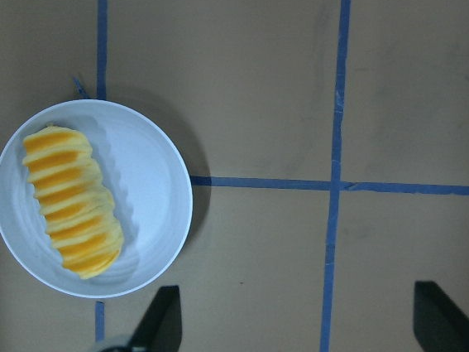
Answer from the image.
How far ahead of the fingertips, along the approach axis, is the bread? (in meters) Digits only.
0.204
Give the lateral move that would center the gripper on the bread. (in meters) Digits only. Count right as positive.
-0.195
